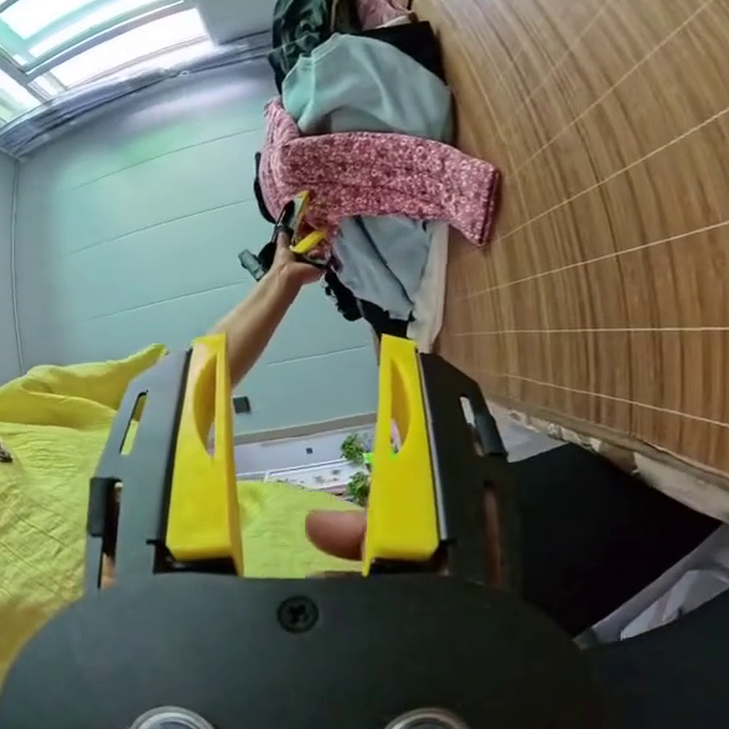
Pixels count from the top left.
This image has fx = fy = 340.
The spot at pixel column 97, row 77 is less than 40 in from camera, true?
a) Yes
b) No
b

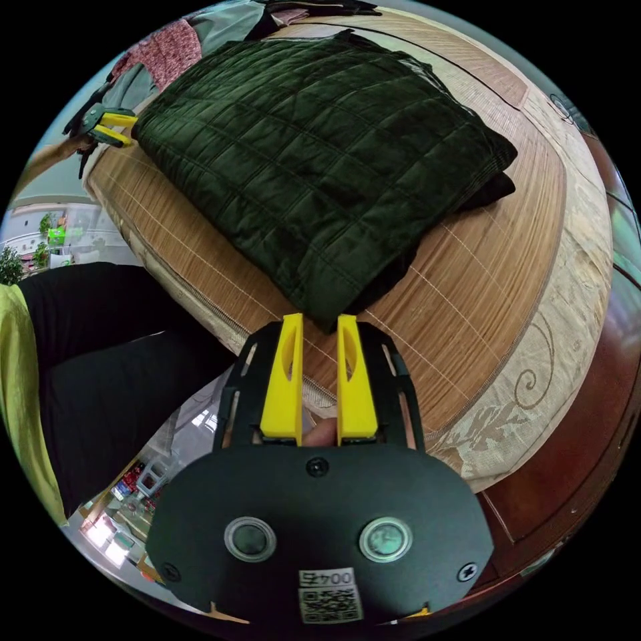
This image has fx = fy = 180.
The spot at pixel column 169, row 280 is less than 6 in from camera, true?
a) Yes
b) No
b

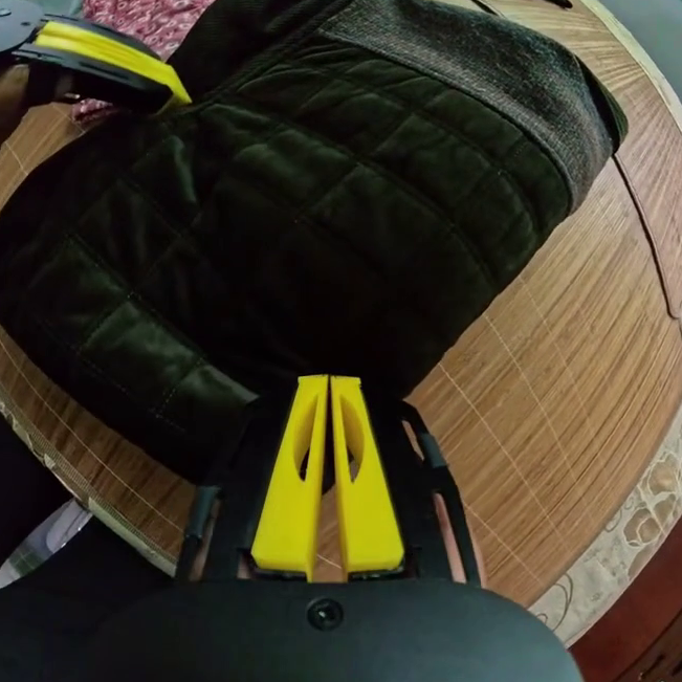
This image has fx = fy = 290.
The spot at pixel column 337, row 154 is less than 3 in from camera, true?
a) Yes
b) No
b

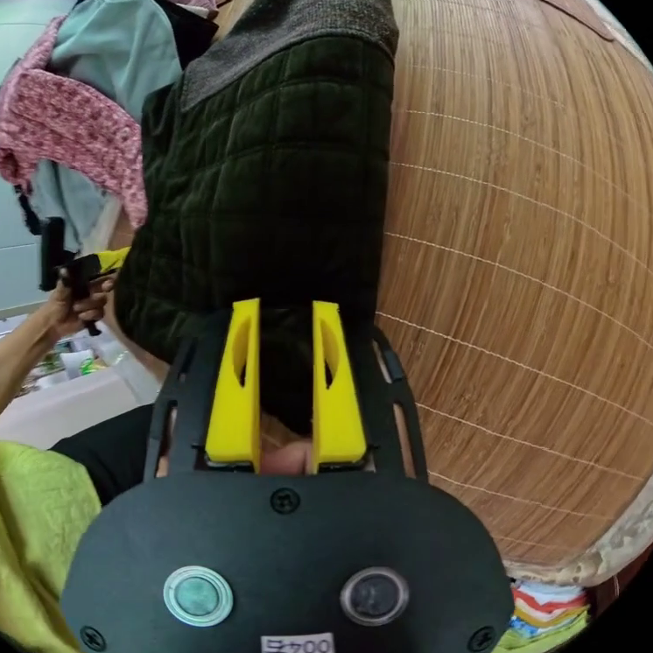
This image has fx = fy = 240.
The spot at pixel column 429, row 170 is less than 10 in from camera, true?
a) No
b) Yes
b

